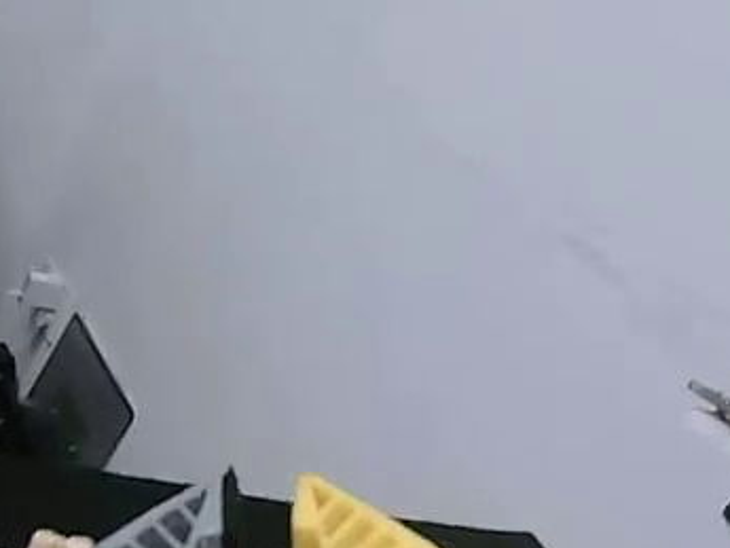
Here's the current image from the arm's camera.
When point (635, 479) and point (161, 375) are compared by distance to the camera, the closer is point (635, 479).
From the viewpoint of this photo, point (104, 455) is 50 in away.
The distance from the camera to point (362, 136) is 41 in.
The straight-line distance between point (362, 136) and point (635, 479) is 18 in.
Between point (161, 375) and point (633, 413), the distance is 26 in.
